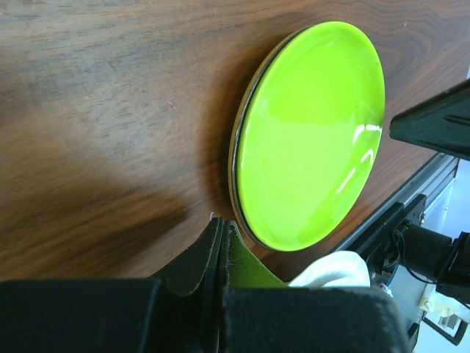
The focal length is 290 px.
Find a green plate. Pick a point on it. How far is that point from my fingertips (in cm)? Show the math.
Where the fingertips would meet: pixel (223, 226), depth ≈ 14.8 cm
Green plate: pixel (307, 130), depth ≈ 19.5 cm
Forward = object depth − fingertip depth = 19.5 − 14.8 = 4.7 cm
Right of the fingertips ≈ 5.4 cm
Down from the fingertips ≈ -5.7 cm
Distance = √(forward² + right² + down²) = √(4.7² + 5.4² + (-5.7)²) = 9.2 cm
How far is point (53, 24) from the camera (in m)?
0.10
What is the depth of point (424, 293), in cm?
70.3
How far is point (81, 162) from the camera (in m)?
0.12
